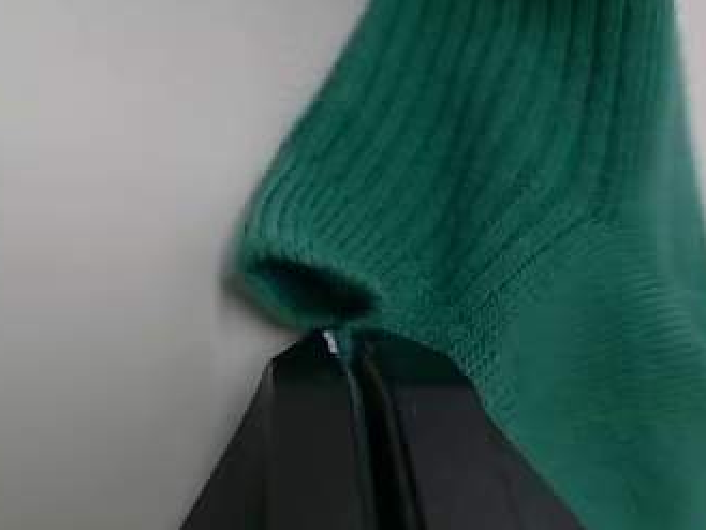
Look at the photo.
(1) What depth would a depth sensor at the camera report for point (260, 380)?
Solution: ~3.5 inches
(2) How far off is point (260, 380) from point (451, 48)?
Solution: ~2.1 inches
(3) How far off is point (82, 404) from whoever took this picture?
Solution: ~3.3 inches
(4) From where this photo was taken, how far away is point (63, 346)?
Solution: ~3.3 inches
(5) depth of point (451, 48)
Solution: ~4.4 inches
(6) Could you estimate how far point (142, 383) is from the camera?
Solution: ~3.5 inches
(7) Range to point (230, 511)?
Solution: ~2.7 inches
(8) I'd like the distance from the camera to point (183, 207).
Solution: ~3.7 inches
